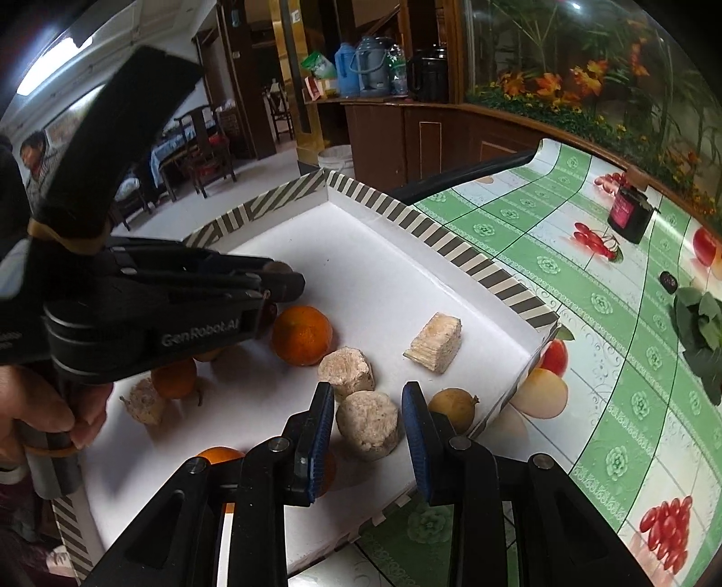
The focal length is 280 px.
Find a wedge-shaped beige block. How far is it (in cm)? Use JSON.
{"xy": [434, 342], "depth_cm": 12.9}
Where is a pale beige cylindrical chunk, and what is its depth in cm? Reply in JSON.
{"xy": [368, 425], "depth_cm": 11.3}
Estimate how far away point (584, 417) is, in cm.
11.6
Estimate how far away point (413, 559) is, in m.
0.09
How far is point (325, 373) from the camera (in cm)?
13.0
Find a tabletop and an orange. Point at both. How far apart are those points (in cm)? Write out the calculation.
Tabletop: pixel (586, 316), depth ≈ 15.8 cm
Orange: pixel (301, 334), depth ≈ 13.8 cm
Offset across the image ≈ 19.7 cm
Depth offset = 15.8 − 13.8 = 2.0 cm
Total distance = √(offset across the image² + depth offset²) = √(19.7² + 2.0²) = 19.8 cm
